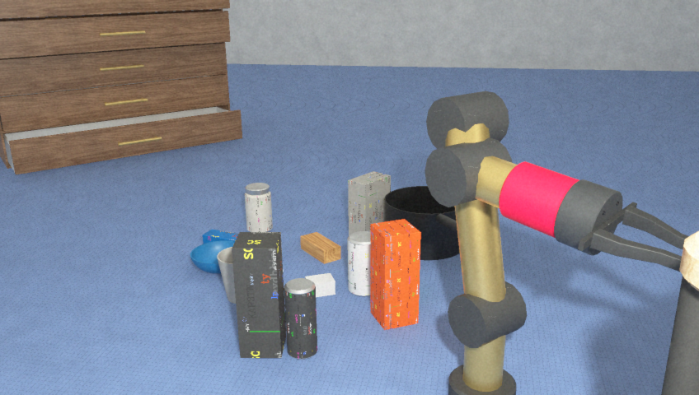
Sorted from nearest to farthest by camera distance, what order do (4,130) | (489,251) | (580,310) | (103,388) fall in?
(489,251), (103,388), (580,310), (4,130)

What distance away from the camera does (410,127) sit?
2.733 meters

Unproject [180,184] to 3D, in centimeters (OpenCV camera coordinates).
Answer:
(-53.4, -4.0, 203.1)

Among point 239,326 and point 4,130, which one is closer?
point 239,326

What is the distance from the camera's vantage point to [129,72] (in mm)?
2350

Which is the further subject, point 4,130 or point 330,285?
point 4,130

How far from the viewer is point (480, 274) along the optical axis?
36.06 inches

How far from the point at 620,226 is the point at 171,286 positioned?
1123 mm

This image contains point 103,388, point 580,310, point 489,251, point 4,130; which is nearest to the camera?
point 489,251

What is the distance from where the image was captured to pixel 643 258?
0.676 metres

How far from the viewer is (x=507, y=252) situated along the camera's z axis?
4.992ft

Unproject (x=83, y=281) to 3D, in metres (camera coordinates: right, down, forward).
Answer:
(-0.580, 0.182, 1.405)

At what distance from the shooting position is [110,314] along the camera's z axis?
1266mm

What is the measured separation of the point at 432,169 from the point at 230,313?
0.601 meters

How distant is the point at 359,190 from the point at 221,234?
0.346 meters

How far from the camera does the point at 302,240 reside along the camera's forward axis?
153.8 centimetres

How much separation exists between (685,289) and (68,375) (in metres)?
0.972

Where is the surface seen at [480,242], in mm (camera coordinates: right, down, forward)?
(184, 63, 907)

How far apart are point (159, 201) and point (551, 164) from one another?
50.77 inches

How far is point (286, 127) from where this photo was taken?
2.745m

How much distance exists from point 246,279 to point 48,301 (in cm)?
51.9

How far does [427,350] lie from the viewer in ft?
3.717
